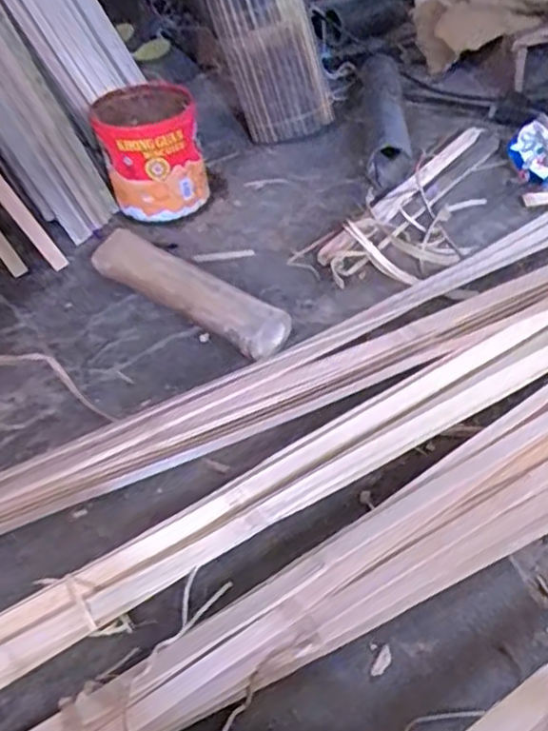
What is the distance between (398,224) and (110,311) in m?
0.44

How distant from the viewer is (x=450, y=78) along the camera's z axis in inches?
54.22

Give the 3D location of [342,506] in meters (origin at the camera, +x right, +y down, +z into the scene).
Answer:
(0.073, 0.150, 0.724)

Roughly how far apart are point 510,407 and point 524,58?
87.0cm

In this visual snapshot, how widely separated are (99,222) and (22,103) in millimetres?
197

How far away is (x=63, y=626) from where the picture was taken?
0.65 m

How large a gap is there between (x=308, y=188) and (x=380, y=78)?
36.3 centimetres

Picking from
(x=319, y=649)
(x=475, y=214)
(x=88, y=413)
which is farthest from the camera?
(x=475, y=214)

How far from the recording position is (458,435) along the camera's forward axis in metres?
0.77

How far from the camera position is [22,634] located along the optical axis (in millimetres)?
643

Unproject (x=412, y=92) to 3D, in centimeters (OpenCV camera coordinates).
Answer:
(27.3, -52.9, 137.6)

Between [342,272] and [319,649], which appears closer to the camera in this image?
[319,649]

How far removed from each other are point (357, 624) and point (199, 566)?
165 millimetres

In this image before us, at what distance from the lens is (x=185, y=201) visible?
1.14 m

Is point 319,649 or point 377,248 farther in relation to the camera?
point 377,248

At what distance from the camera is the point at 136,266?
102.4 cm

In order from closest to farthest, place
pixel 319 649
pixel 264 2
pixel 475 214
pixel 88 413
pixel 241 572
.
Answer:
pixel 319 649
pixel 241 572
pixel 88 413
pixel 475 214
pixel 264 2

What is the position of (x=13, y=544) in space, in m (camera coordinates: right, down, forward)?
(-0.264, 0.185, 0.740)

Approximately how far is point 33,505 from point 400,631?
0.40 metres

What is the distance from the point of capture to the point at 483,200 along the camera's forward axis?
3.610 ft

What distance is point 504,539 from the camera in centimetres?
66.2

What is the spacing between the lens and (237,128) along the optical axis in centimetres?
130.1

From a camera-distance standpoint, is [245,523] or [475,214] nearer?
[245,523]
